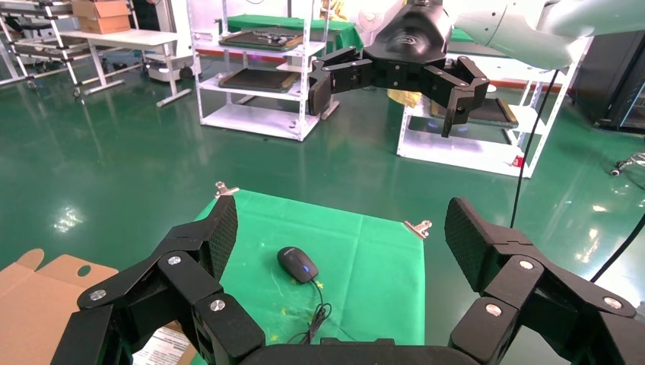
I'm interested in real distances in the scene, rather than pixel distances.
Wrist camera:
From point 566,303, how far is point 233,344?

0.094m

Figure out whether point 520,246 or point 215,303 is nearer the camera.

Point 215,303

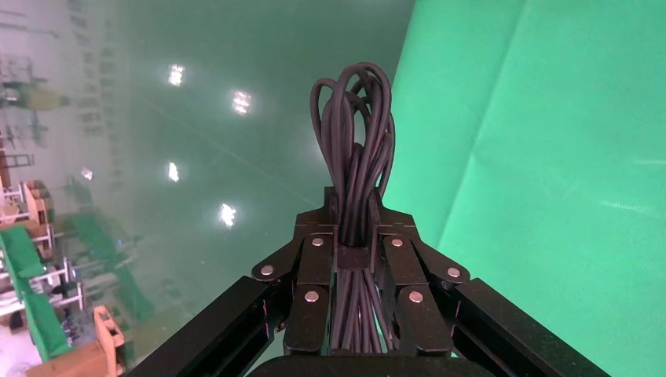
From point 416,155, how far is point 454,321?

0.313m

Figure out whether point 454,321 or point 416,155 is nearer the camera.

Point 454,321

